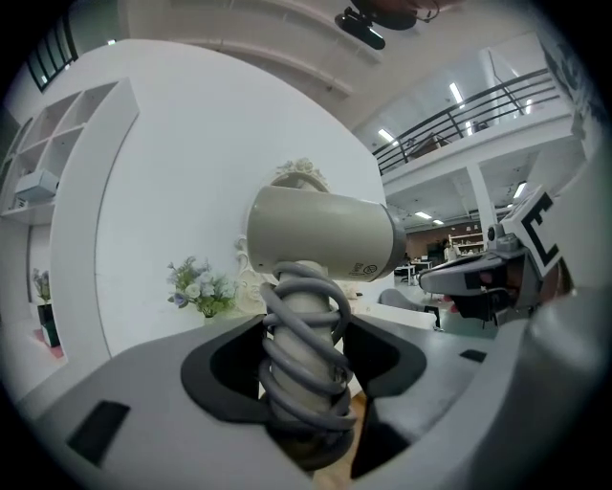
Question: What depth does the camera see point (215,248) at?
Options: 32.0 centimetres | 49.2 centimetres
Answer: 49.2 centimetres

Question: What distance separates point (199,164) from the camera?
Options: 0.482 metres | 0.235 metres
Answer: 0.482 metres

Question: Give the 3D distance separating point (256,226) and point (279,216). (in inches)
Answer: 0.6 inches

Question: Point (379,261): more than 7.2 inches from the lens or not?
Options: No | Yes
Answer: No

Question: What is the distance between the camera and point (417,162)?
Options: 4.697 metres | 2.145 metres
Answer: 2.145 metres

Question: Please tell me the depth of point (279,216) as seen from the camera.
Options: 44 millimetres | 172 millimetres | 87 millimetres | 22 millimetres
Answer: 87 millimetres

